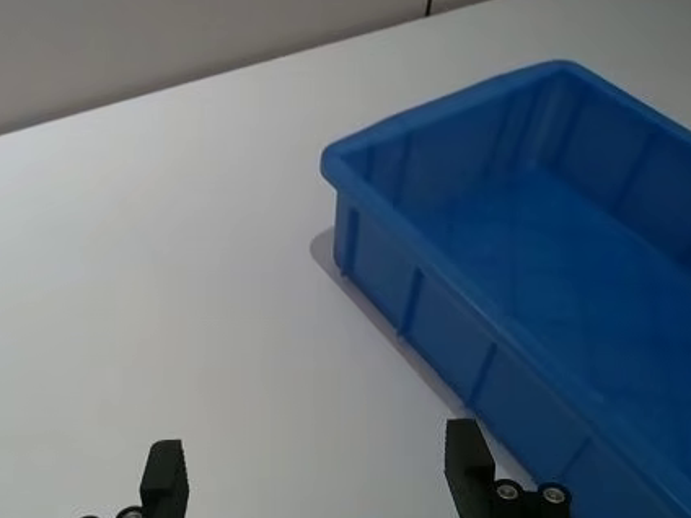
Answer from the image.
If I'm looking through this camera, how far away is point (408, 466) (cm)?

27.5

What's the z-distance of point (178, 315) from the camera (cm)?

30.9

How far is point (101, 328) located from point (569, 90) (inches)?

11.0

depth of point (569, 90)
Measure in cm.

36.6

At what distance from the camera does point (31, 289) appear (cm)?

30.5

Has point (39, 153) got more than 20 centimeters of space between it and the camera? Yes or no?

yes

